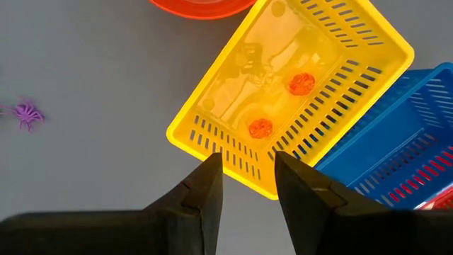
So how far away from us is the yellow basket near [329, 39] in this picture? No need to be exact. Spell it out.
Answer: Twenty centimetres.
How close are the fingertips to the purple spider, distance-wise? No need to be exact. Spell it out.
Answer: Twenty-one centimetres.
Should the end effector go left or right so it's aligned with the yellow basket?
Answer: Right.
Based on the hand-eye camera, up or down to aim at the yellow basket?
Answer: Up.
